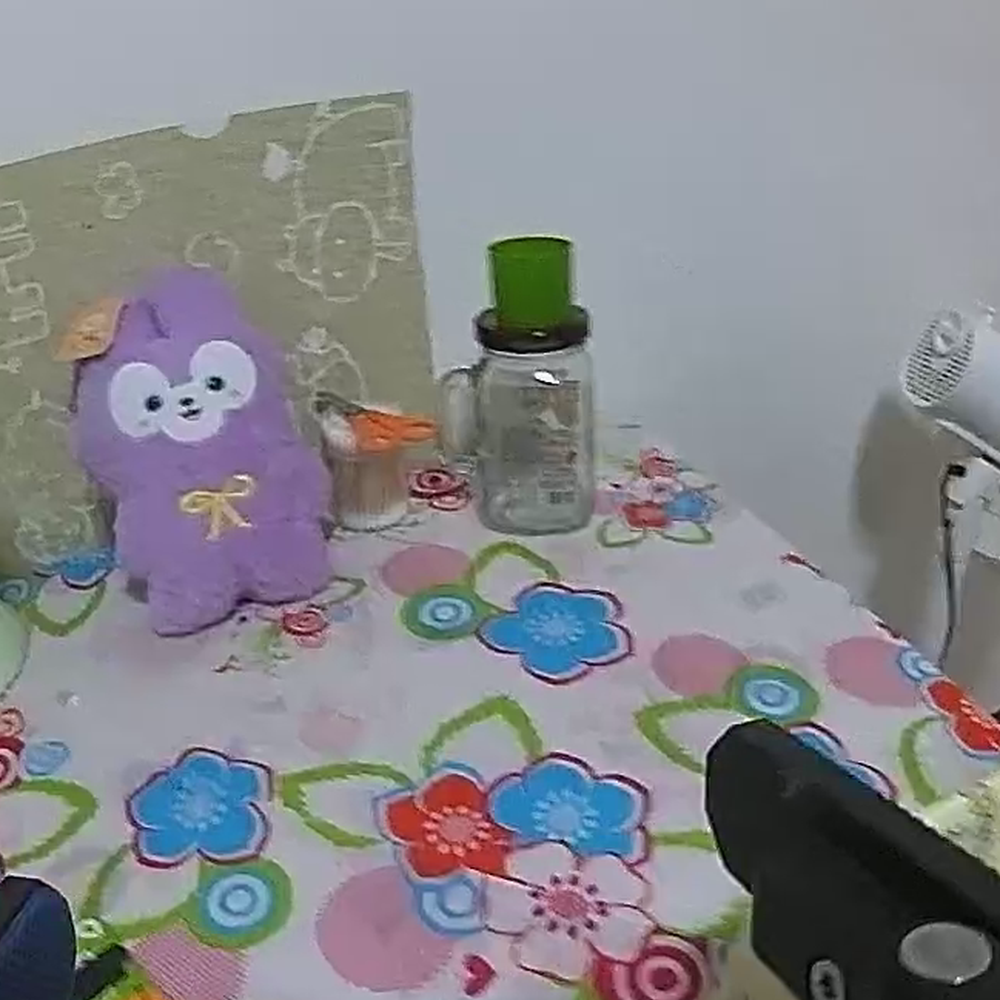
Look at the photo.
Input: To place the plush toy at the horizontal centre of the image, should we move it left or right?
Output: right
Input: Is the plush toy narrow enough to fit in a gripper that opens to 16 centimetres?
Output: yes
